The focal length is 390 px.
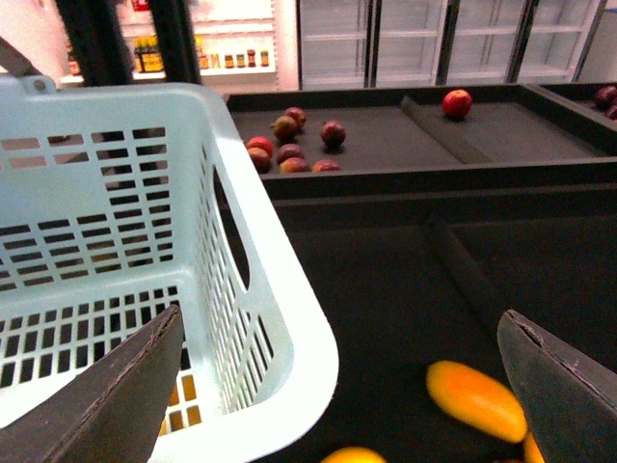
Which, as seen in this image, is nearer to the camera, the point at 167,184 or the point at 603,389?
the point at 603,389

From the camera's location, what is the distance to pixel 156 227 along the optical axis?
0.365m

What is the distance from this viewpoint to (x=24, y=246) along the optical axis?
32.6 centimetres

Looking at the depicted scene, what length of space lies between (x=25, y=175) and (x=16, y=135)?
0.104ft

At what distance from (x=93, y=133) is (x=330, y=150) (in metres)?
0.764

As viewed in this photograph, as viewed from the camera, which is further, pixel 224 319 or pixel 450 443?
pixel 450 443

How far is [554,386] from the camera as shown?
0.080 m

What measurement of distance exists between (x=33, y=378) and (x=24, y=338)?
4.5 centimetres

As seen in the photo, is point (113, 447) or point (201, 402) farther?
point (201, 402)

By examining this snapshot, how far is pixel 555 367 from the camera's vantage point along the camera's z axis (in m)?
0.079

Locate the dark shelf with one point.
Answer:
(404, 281)

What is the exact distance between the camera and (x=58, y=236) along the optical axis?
1.124 feet

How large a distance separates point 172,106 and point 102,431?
27.9 cm

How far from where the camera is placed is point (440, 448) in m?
0.444

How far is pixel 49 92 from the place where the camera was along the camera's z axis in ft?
0.895

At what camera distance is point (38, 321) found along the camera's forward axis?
14.10 inches

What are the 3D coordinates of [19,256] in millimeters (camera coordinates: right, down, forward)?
(-258, 18, 339)

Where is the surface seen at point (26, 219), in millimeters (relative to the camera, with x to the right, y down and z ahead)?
(-231, -14, 312)
